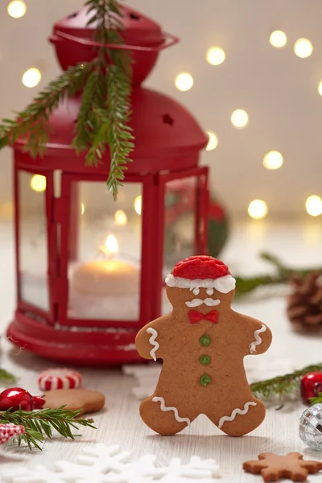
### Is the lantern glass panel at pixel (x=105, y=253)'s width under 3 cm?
No

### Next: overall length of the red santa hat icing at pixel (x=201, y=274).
Approximately 3.4 cm

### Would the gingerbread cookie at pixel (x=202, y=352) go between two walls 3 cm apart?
No

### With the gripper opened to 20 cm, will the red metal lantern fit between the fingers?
Yes

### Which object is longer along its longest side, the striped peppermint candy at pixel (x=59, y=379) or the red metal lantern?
The red metal lantern

